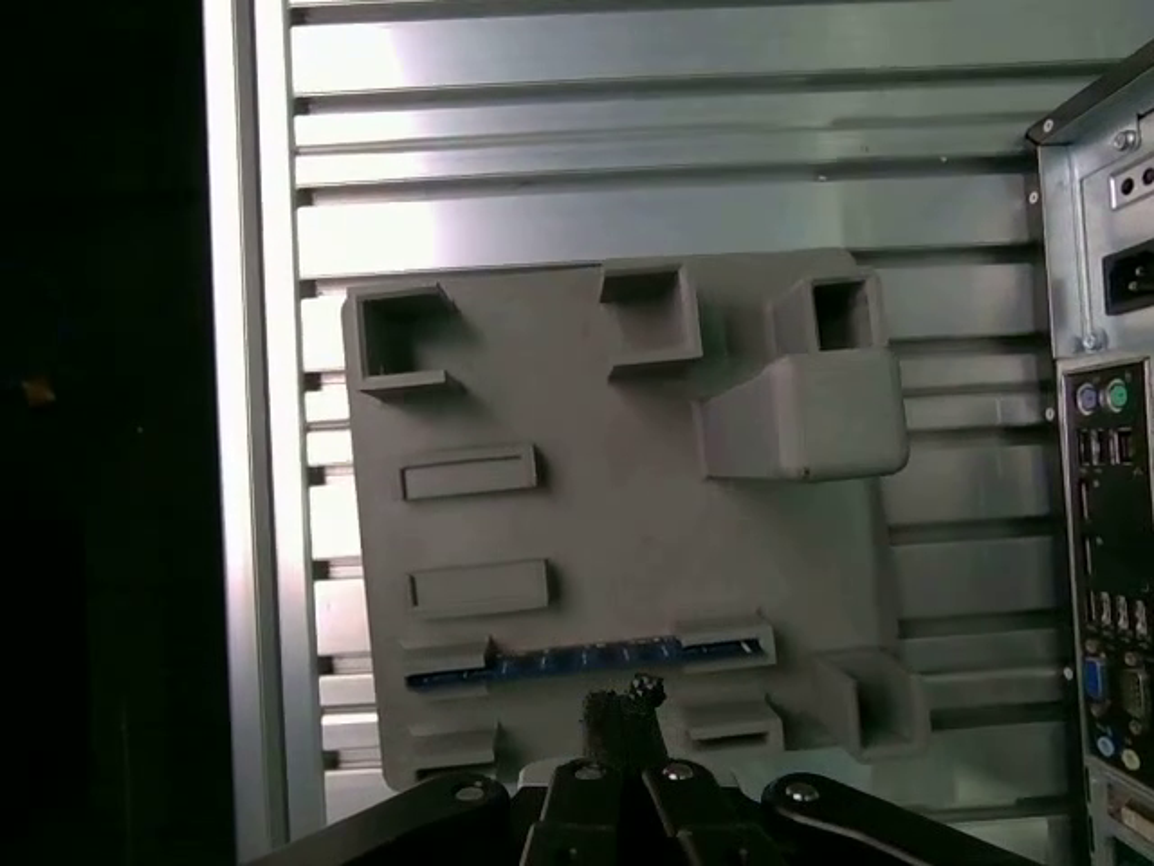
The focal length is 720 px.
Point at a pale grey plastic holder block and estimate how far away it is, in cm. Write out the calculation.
Position in the image: (547, 522)
Edge pixels: (361, 536), (879, 501)
Apparent span = sqrt((879 - 361)**2 + (536 - 501)**2) = 519 px
Actual span ~ 21.6 cm
Depth = focal length * actual span / apparent span = 720 * 21.6 / 519 = 30.0 cm
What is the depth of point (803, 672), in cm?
29.4
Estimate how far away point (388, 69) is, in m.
0.308
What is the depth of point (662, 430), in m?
0.297
